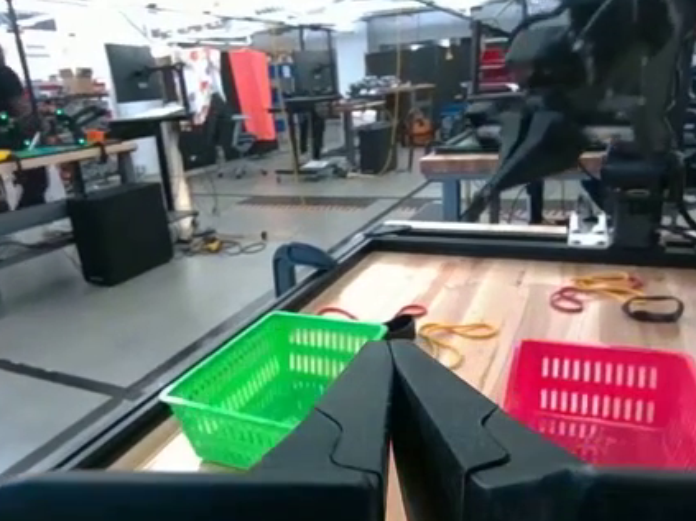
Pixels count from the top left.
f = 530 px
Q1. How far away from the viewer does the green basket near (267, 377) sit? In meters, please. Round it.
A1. about 0.5 m

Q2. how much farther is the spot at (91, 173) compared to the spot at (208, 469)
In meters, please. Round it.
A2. about 3.6 m

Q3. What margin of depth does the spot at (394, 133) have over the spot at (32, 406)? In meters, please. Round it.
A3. about 3.3 m

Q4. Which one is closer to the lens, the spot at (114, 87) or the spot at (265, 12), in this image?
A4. the spot at (114, 87)

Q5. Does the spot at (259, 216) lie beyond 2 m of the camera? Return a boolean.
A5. true

